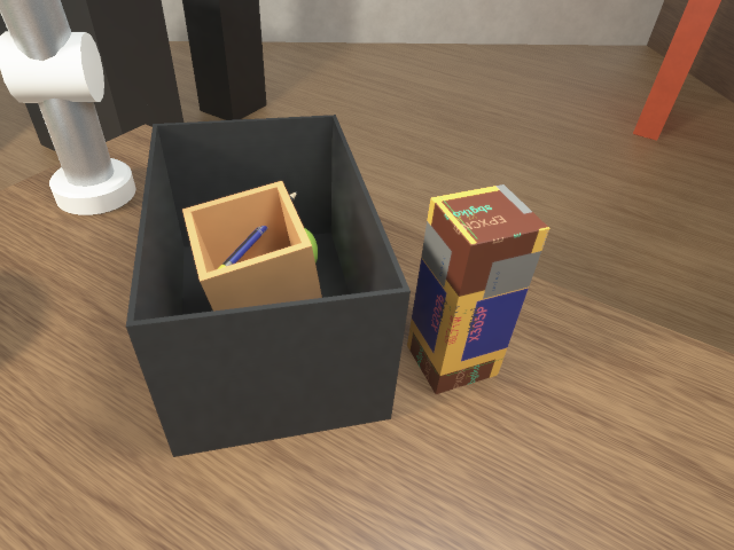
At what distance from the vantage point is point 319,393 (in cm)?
45.6

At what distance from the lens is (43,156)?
7.524 ft

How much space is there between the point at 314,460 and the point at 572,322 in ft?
1.120

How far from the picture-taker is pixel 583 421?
521 millimetres

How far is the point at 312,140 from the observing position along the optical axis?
622mm

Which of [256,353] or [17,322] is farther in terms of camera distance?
[17,322]

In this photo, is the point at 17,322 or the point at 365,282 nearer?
the point at 365,282

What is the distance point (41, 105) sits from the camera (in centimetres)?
64.3

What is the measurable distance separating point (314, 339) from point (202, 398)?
4.12 inches

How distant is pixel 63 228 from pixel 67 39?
235 mm

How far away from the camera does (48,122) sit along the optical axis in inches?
25.81

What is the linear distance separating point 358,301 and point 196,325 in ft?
0.379

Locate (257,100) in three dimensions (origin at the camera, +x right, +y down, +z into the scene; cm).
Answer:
(-55.8, -89.2, 270.5)

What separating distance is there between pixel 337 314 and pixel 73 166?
0.498 m

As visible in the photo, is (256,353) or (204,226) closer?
(256,353)

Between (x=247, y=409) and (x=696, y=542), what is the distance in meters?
0.389

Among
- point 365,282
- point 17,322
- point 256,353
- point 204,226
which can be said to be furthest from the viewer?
point 17,322

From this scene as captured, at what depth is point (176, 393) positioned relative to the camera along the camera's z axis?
41.3cm

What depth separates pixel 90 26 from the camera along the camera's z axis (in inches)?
68.48

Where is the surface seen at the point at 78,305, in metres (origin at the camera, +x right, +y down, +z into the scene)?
(-0.325, 0.034, 0.598)

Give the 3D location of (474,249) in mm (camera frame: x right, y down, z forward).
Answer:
(83, -20, 410)

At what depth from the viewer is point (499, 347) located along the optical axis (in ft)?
1.709

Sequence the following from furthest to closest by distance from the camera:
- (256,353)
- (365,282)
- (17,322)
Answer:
(17,322)
(365,282)
(256,353)
